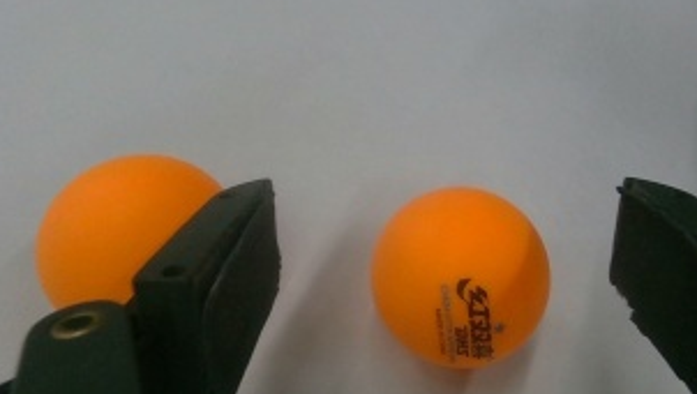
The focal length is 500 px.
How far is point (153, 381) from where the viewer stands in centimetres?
6.7

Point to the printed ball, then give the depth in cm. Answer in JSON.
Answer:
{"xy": [460, 275], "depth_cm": 9.5}

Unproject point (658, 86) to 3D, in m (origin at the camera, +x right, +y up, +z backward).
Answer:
(0.128, 0.046, -0.193)

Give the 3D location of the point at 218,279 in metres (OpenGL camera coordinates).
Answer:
(-0.017, -0.011, -0.070)

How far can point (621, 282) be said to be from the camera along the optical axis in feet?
0.299

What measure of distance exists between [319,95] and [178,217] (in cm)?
8.7

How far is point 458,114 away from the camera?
6.88 inches

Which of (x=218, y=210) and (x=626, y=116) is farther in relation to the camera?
(x=626, y=116)

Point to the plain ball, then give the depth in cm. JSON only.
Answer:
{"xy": [116, 226], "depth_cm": 9.9}

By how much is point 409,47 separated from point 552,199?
3.25 inches

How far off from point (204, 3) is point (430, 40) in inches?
3.59

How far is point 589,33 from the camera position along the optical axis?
0.693ft

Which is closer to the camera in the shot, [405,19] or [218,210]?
[218,210]

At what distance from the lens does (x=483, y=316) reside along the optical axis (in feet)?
0.313

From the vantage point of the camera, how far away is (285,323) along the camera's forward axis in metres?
0.127

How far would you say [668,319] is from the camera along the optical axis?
7.7cm

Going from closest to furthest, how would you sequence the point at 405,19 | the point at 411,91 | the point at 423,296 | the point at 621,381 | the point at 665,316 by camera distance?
the point at 665,316, the point at 423,296, the point at 621,381, the point at 411,91, the point at 405,19

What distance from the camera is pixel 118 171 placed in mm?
104

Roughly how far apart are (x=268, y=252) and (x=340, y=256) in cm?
4.7
